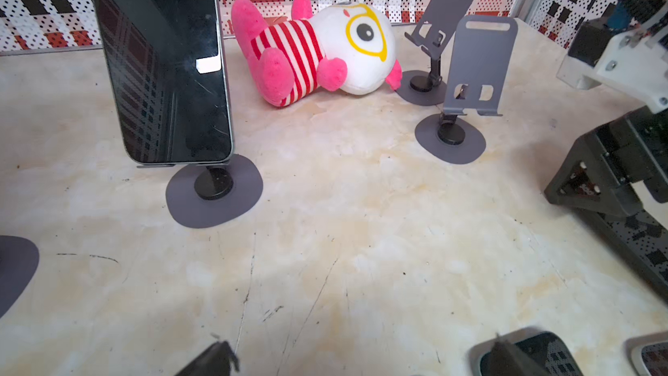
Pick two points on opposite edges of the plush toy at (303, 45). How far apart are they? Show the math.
True size ≈ 17.6 cm
Edge pixels: (244, 54), (392, 32)
Apparent size = sqrt((392 - 244)^2 + (54 - 32)^2) = 150 px
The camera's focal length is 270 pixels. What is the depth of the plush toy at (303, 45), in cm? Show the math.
Distance = focal length * true size / apparent size = 270 * 17.6 / 150 = 31.7 cm
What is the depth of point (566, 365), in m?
0.187
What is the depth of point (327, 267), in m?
0.224
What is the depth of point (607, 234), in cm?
25.8
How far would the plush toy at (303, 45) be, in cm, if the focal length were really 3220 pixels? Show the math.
Distance = focal length * true size / apparent size = 3220 * 17.6 / 150 = 377.8 cm
